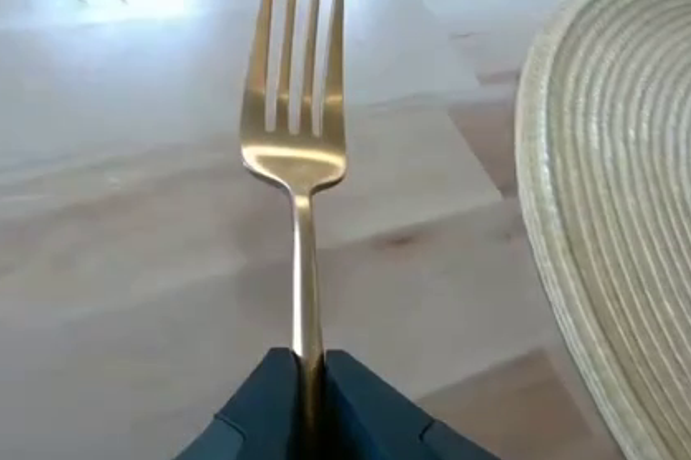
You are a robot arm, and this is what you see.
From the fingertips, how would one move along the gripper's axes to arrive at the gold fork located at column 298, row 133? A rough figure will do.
Left: 2 mm; up: 45 mm; forward: 45 mm
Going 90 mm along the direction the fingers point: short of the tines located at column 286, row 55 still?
No
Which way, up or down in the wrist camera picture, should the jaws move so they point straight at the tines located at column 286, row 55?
Up
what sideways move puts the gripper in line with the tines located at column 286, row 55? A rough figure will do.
Left: 5 mm
